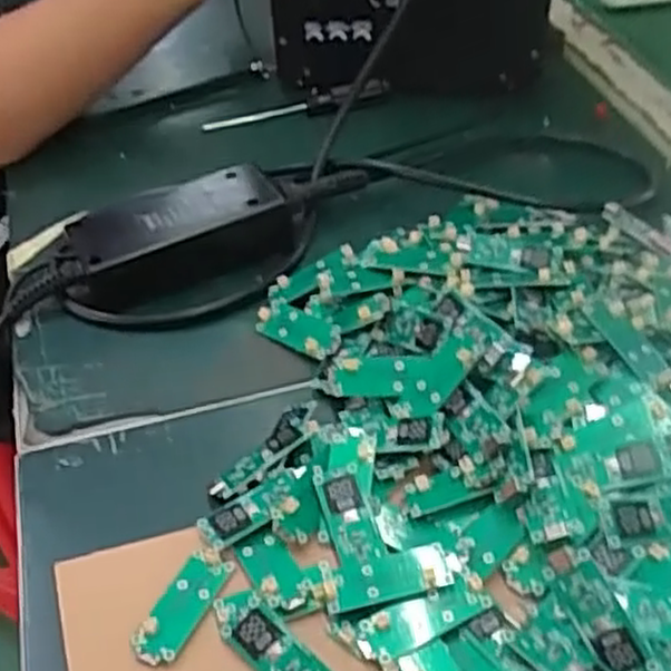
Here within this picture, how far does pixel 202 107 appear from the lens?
0.61 metres

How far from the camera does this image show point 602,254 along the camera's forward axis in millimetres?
443

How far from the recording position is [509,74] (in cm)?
59.9

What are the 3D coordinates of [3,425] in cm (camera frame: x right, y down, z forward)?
(-31.1, 8.5, 79.0)

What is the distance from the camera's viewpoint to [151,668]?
0.30 m

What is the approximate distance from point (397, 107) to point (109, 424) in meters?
0.31

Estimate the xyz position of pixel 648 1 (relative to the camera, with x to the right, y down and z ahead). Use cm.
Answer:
(24.4, -25.8, 70.7)

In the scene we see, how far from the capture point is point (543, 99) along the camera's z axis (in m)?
0.59

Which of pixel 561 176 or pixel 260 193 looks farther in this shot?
pixel 561 176

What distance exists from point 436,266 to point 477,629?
191 millimetres

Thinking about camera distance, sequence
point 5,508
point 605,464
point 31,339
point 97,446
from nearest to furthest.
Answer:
point 605,464 → point 97,446 → point 31,339 → point 5,508

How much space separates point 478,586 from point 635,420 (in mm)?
95

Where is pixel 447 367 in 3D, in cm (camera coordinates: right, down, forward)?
(4.9, 1.5, 37.6)

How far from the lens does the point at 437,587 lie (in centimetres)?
31.6

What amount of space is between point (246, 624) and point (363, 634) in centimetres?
4.4

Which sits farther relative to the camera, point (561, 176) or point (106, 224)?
point (561, 176)

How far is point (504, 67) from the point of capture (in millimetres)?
594

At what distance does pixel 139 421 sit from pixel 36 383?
2.32 inches

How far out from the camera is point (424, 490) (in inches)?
13.79

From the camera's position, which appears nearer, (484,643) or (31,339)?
(484,643)

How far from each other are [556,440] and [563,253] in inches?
4.98

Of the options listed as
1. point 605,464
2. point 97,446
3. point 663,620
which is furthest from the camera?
point 97,446

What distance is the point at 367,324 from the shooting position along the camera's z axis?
421 millimetres
